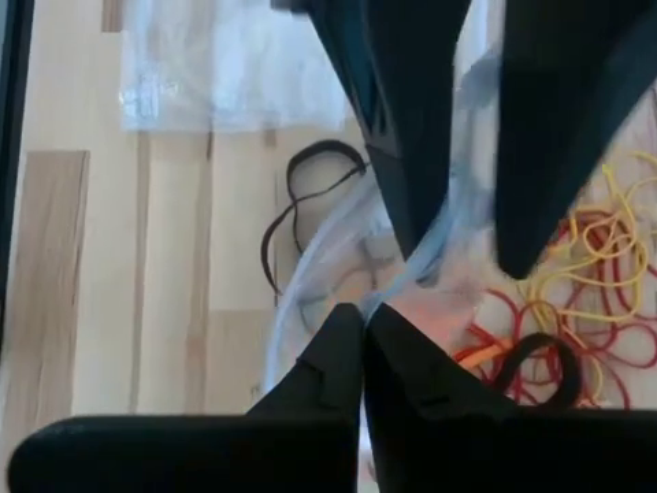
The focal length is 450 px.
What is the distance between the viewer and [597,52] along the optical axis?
8.8 cm

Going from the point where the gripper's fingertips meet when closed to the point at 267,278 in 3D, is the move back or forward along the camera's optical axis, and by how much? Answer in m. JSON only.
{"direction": "forward", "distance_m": 0.190}

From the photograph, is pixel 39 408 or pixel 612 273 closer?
pixel 39 408

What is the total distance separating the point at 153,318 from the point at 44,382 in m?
0.083

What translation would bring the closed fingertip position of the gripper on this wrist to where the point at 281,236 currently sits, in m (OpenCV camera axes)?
(-0.040, -0.026, 0.194)

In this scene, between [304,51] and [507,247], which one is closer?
[507,247]

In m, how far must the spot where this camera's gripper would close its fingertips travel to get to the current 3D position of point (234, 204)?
0.215

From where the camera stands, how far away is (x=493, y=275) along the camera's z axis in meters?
0.304

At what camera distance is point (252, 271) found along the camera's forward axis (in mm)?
300

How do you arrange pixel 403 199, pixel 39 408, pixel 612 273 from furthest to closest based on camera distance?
pixel 612 273 > pixel 39 408 > pixel 403 199

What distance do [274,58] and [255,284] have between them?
0.536 ft

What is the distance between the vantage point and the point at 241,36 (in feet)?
1.056

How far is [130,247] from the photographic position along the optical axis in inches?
11.83

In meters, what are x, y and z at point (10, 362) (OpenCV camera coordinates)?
(-0.213, 0.077, 0.287)

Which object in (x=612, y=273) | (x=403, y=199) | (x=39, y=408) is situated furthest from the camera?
(x=612, y=273)

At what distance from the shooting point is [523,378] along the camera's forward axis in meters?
0.293

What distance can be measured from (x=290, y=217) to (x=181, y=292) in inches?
3.54

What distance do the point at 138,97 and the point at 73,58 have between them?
0.061 metres

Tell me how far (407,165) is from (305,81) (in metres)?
0.245

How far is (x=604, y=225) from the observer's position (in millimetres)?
307

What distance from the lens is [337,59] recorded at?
0.359ft

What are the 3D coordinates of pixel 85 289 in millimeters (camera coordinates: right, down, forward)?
(-165, 29, 296)

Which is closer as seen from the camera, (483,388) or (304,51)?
(483,388)

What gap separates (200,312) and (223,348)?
28 mm

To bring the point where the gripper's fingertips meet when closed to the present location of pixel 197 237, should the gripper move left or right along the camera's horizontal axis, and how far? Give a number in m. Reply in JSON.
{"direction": "left", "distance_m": 0.097}

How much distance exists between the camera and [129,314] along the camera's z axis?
294 millimetres

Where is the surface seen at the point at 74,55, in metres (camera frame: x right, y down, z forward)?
(-0.187, -0.141, 0.319)
